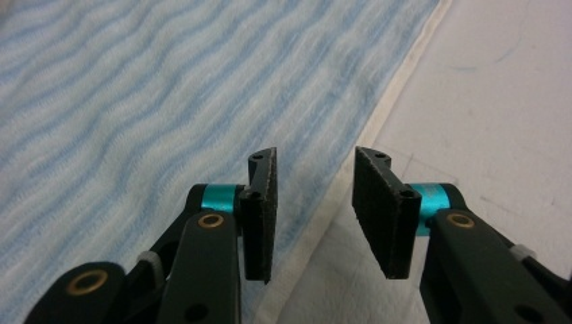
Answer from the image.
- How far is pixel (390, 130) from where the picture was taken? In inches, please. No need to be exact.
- roughly 5 in
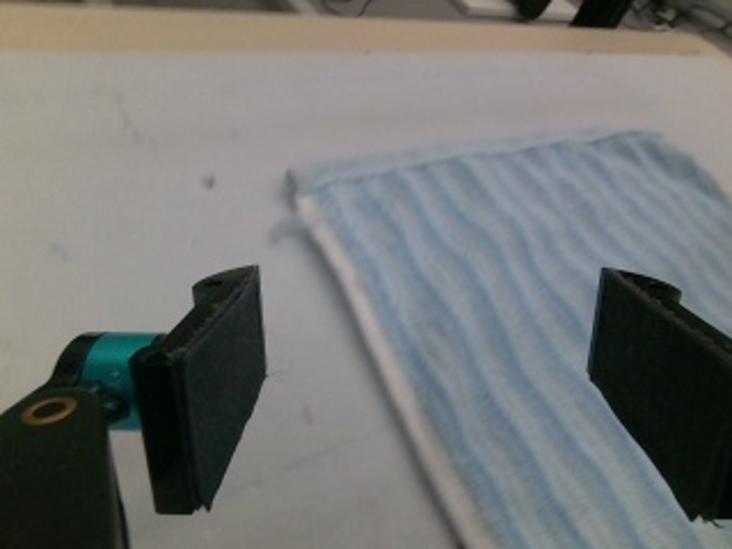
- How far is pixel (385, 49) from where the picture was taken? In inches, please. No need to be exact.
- roughly 12 in
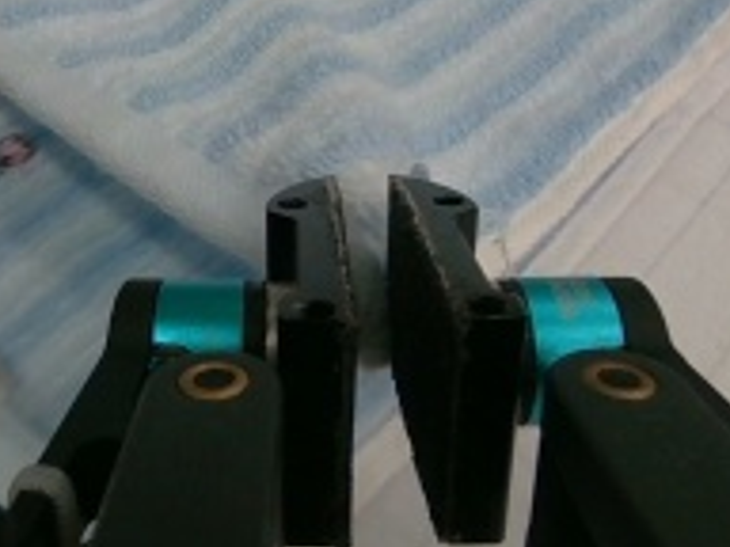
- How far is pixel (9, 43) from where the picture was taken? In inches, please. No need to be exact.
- roughly 7 in
